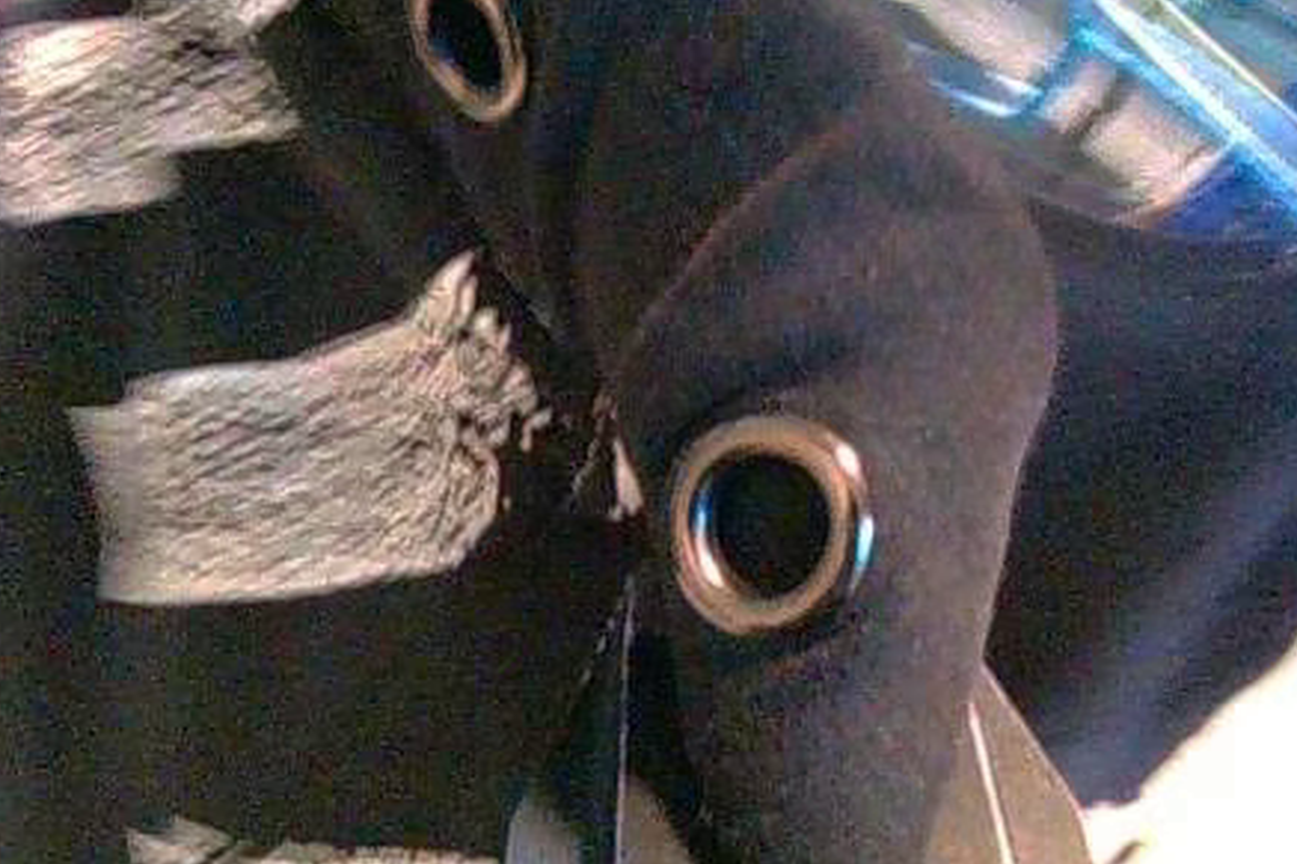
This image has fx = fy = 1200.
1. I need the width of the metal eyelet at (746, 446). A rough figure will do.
Around 0.01 meters across.
